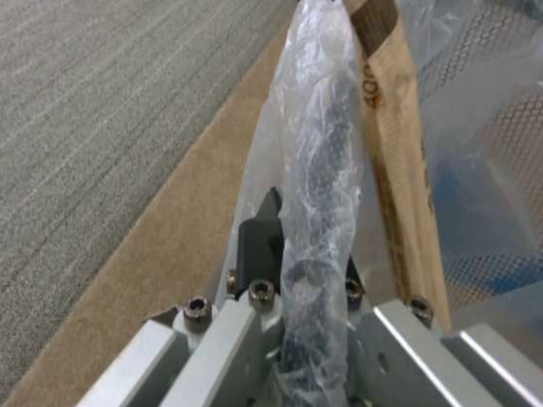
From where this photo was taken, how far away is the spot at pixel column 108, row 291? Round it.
0.43 meters.
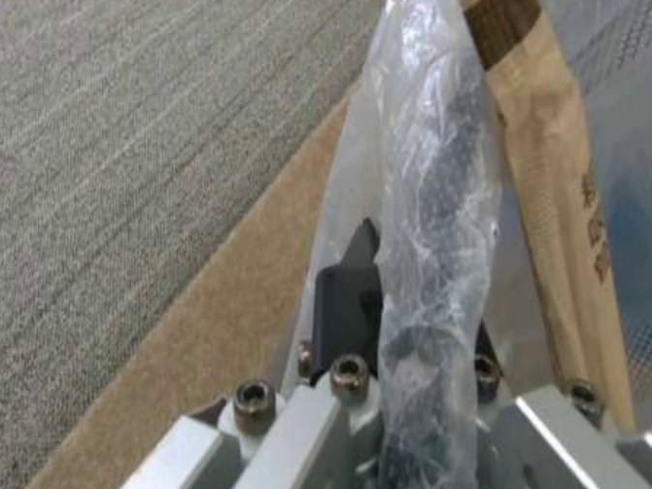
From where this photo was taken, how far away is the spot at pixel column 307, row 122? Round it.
0.61 meters.
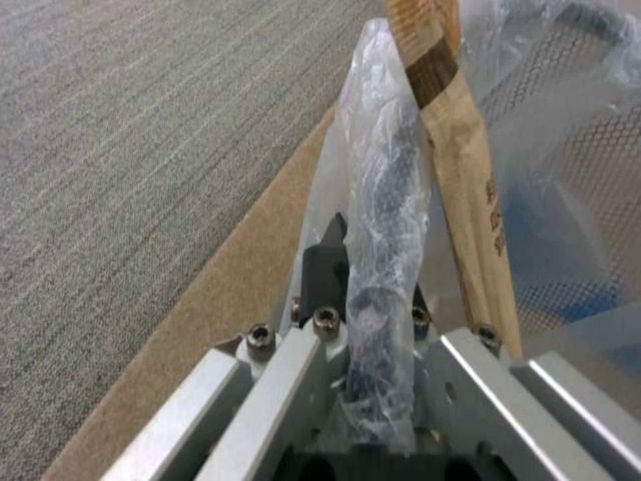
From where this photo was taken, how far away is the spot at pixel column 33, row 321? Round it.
0.39 meters.
